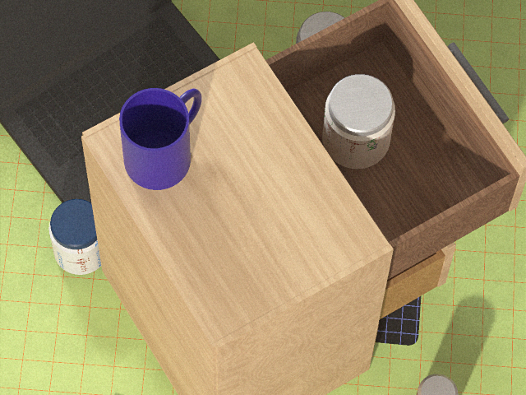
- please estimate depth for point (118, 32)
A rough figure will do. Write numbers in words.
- Two hundred ninety-five centimetres
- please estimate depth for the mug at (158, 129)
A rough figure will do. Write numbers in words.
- Two hundred forty-one centimetres
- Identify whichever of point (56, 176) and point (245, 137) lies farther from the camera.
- Point (56, 176)
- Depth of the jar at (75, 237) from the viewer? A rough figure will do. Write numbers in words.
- Two hundred seventy-three centimetres
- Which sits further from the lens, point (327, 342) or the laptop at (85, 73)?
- The laptop at (85, 73)
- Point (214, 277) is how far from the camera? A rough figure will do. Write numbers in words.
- Two hundred thirty-four centimetres
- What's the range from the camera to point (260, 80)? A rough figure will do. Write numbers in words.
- Two hundred forty-five centimetres
